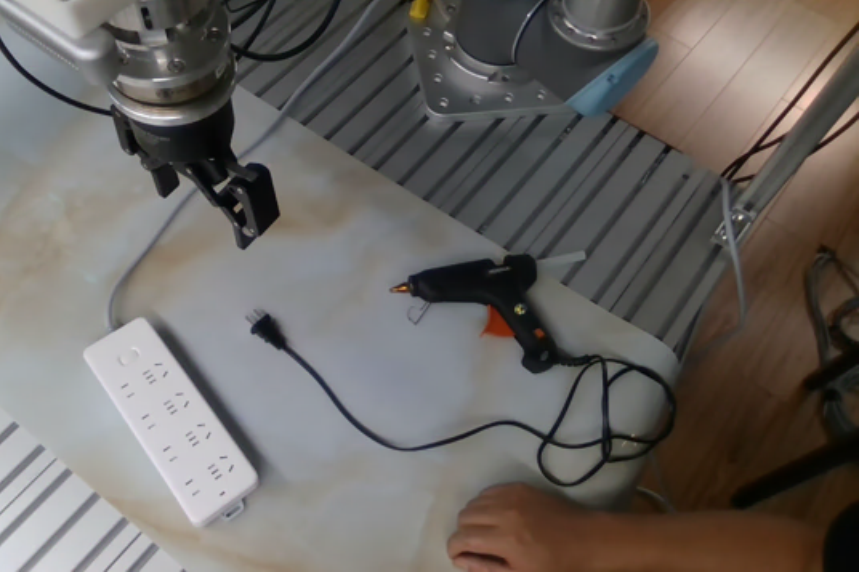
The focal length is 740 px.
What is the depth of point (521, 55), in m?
0.923
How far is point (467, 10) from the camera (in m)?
0.958
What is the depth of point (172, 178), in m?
0.654
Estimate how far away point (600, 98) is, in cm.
86.9
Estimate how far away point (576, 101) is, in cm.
89.4
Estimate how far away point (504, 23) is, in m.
0.919
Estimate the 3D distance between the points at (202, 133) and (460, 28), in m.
0.589
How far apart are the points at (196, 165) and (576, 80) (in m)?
0.520
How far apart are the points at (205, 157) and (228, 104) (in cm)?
4.4
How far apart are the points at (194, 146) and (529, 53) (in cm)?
54.3
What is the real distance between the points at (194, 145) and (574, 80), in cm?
53.9
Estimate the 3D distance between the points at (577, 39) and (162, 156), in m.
0.527
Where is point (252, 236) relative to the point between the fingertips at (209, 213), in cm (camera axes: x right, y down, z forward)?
4.2, 2.2, -3.5
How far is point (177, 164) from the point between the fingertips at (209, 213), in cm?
7.4
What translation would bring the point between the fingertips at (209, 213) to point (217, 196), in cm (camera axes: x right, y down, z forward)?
2.0, -0.7, -7.6
